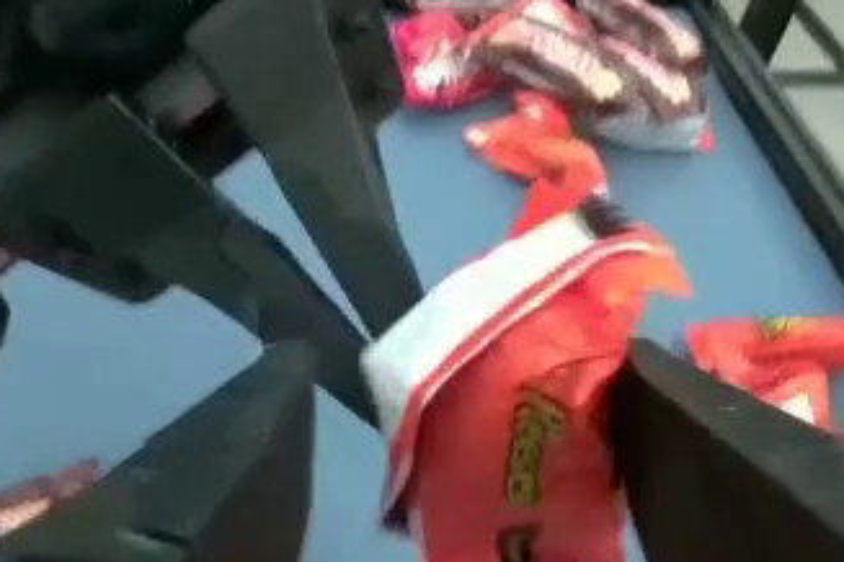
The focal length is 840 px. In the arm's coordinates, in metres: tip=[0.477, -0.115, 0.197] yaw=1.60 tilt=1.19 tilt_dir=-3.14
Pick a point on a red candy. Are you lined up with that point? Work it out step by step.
Red candy: at (522, 413)
Going straight down, the gripper lands at: (465, 376)
Offset right in the picture ≈ 0.005 m
Offset up in the picture ≈ -0.012 m
Picture right, in the arm's axes = (cos(yaw), sin(yaw)) = (cos(1.60), sin(1.60)) = (-0.029, 1.000)
Picture up, in the arm's axes = (-sin(yaw), cos(yaw)) = (-1.000, -0.029)
Move = offset right × picture right + offset up × picture up = 0.005 × (-0.029, 1.000) + (-0.012) × (-1.000, -0.029) = (0.012, 0.005) m
Target = tip + move = (0.477, -0.115) + (0.012, 0.005) = (0.489, -0.110) m
Length of the move = √(0.012² + 0.005²) = 0.013 m
Lined up (within 0.02 m)? 0.013 < 0.02, so yes
